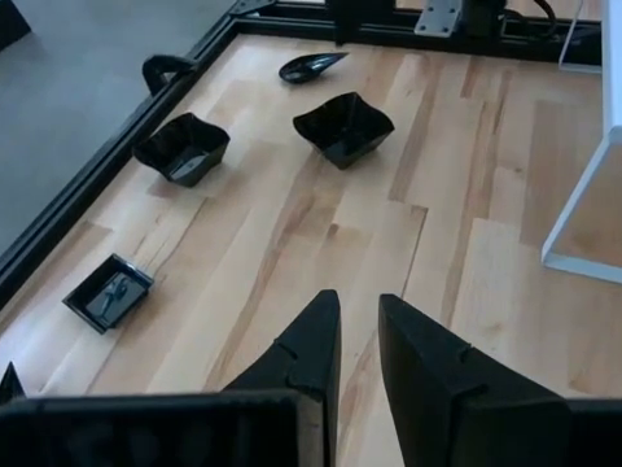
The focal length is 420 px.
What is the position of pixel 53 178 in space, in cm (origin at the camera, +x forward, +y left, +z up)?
(192.2, 116.5, 24.9)

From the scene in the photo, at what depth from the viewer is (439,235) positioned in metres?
0.395

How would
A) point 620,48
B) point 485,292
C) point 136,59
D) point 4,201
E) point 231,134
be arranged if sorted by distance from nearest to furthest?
point 620,48 < point 485,292 < point 231,134 < point 4,201 < point 136,59

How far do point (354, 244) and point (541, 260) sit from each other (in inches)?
6.57

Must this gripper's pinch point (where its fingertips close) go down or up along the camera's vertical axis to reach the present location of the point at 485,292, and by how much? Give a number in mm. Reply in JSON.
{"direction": "down", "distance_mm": 30}

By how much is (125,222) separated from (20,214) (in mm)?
1708

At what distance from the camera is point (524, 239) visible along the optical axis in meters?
0.379

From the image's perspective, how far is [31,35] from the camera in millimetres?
2796

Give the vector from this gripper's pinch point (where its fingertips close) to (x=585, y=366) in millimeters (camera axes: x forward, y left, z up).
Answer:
(197, -193, -80)

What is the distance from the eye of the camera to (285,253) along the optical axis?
406 millimetres

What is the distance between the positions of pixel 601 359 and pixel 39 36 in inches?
135.71

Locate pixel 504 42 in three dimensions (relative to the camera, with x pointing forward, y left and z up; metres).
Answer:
(0.538, -0.252, 0.249)

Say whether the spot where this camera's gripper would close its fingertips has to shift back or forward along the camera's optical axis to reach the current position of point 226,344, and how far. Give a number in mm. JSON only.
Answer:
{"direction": "forward", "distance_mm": 248}

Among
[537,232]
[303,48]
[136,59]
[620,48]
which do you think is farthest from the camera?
[136,59]

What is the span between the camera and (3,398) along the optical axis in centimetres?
33.4

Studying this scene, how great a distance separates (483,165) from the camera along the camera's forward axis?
439 mm

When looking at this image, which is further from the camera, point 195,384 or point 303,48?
point 303,48

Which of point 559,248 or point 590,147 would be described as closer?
point 559,248

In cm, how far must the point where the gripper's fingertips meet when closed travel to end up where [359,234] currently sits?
30.2

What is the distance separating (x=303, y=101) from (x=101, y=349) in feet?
1.204

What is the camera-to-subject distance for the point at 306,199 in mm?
444

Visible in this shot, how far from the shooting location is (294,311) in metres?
0.367

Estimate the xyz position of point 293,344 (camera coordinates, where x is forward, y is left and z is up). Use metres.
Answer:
(0.075, 0.003, -0.020)

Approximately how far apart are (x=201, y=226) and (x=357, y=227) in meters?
0.162

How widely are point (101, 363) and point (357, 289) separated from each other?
22.9 cm

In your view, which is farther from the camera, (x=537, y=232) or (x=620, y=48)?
(x=537, y=232)

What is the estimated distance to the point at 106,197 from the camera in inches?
19.07
